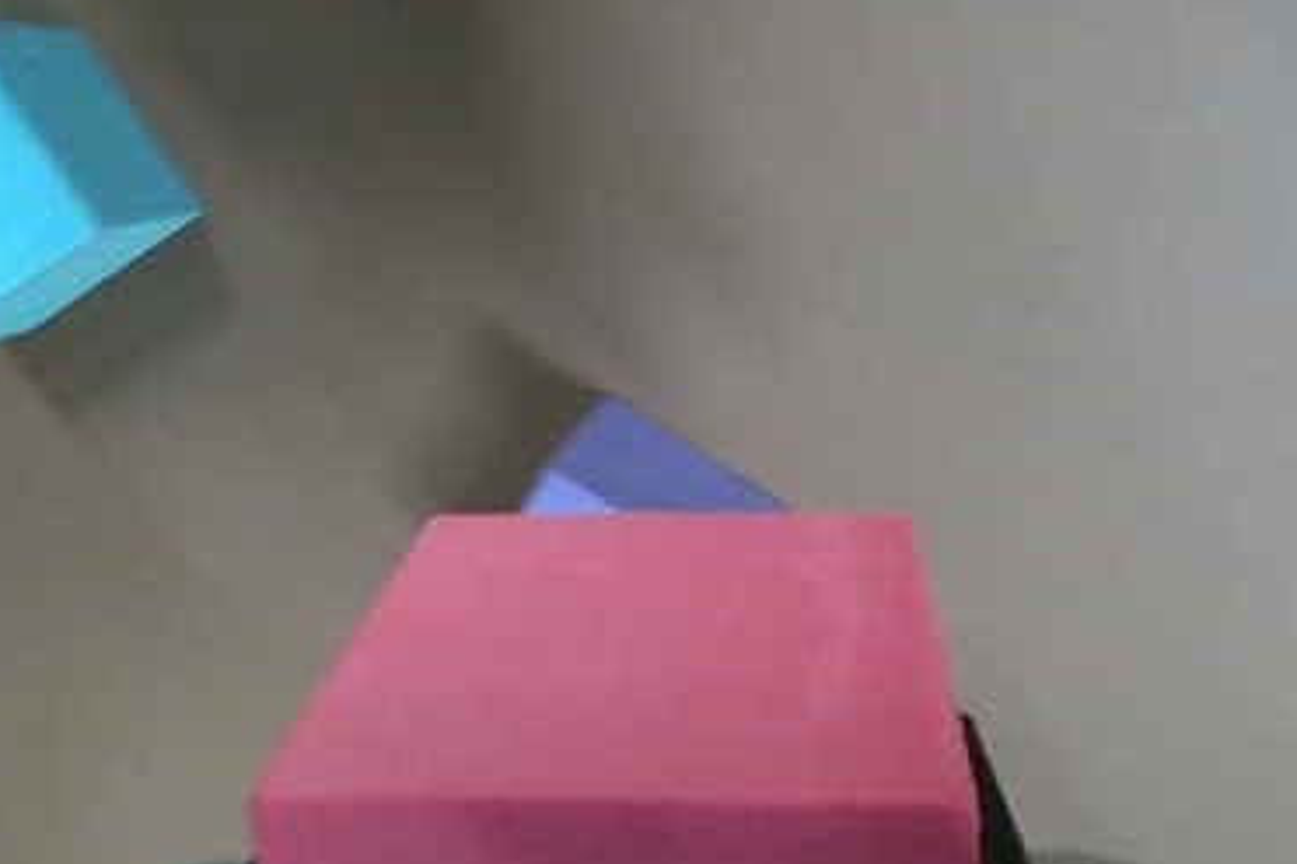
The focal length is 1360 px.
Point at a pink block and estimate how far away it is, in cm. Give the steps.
Position in the image: (617, 823)
Endpoints: (253, 813), (973, 813)
Span in the image = 973 - 253 = 720 px
True span: about 5.9 cm
Depth = focal length * true span / span in the image = 1360 * 5.9 / 720 = 11.1 cm
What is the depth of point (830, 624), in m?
0.135
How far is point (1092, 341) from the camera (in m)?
0.342
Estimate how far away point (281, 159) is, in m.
0.362
